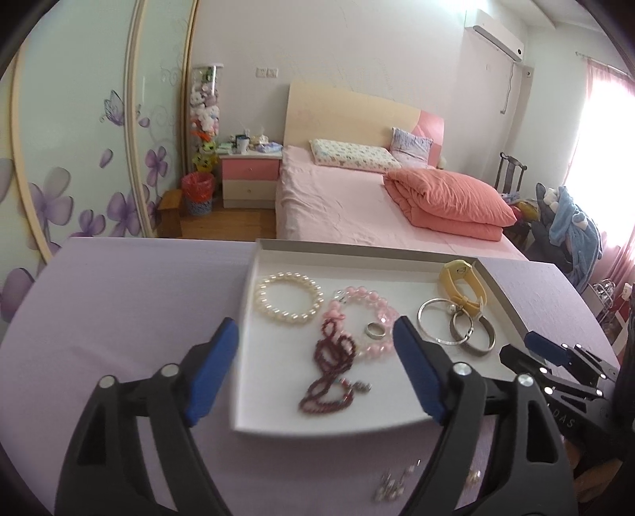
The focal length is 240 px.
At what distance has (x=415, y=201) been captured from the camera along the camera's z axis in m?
1.129

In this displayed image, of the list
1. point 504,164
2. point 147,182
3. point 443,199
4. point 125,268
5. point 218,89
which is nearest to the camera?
point 125,268

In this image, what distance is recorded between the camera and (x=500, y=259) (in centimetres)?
40.7

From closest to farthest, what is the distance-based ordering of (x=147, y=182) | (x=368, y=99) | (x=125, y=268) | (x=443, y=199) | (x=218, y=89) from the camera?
(x=125, y=268)
(x=443, y=199)
(x=147, y=182)
(x=218, y=89)
(x=368, y=99)

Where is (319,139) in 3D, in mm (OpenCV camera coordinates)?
(21, -956, 1791)

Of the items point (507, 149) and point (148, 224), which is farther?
point (507, 149)

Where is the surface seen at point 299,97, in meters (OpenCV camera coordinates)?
(-0.141, -1.286, 1.633)

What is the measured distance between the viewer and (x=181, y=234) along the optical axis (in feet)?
4.837

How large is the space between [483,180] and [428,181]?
6.713 feet

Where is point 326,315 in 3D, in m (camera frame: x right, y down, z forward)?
(0.009, 0.054, 0.230)

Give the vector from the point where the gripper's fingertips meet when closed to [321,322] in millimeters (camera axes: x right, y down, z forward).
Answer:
(5, 27, 104)

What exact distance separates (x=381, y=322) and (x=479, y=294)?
155 mm

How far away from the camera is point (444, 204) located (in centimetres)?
100.9

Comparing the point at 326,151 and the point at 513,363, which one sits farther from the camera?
the point at 326,151

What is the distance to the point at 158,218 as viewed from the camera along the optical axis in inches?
57.39

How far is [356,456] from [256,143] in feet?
6.368

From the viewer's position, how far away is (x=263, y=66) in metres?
1.463

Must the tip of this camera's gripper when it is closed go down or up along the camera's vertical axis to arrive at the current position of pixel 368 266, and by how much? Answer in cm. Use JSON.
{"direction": "up", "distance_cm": 2.5}

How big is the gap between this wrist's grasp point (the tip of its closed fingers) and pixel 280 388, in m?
0.086

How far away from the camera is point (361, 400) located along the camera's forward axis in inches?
6.84

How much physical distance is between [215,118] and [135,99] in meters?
0.780

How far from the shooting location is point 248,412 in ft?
0.501

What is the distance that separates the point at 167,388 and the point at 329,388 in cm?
14.8

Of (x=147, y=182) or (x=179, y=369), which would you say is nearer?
(x=179, y=369)

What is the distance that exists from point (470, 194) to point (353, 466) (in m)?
1.285

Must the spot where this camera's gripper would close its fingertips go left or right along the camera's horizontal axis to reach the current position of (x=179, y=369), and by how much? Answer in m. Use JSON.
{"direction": "left", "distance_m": 0.047}

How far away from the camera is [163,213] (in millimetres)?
1356
